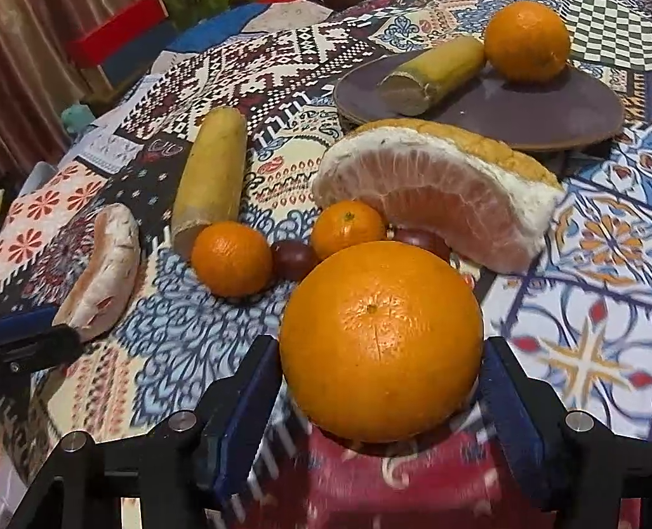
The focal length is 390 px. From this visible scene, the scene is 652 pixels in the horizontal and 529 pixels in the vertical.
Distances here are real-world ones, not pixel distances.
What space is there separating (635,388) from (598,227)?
8.0cm

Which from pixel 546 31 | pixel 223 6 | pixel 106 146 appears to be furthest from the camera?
pixel 223 6

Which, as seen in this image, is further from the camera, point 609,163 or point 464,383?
point 609,163

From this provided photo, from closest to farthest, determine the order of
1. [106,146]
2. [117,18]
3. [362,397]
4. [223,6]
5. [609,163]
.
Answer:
[362,397] < [609,163] < [106,146] < [117,18] < [223,6]

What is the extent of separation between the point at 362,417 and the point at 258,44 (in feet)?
1.270

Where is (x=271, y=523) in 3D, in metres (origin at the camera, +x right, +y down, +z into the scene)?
(-0.020, 0.084, 0.107)

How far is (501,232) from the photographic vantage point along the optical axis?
147mm

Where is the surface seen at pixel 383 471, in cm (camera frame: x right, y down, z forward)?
(1.7, 6.8, 11.4)

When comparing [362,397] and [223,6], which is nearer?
[362,397]

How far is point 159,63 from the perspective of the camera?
33.95 inches

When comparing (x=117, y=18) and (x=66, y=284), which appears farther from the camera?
(x=117, y=18)

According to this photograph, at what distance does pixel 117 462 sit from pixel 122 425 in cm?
8.7

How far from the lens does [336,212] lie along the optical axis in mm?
171

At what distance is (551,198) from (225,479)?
0.145 meters

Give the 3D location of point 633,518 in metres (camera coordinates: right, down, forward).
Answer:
(0.094, 0.085, 0.076)

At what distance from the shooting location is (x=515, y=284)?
148 mm

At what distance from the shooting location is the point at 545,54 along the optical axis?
0.698ft

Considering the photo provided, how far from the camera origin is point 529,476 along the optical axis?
0.064 metres

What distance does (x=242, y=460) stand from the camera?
0.078 metres

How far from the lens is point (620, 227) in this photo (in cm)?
14.6

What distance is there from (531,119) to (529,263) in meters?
0.110

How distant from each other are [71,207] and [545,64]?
0.413 m

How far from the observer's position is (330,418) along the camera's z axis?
0.105m
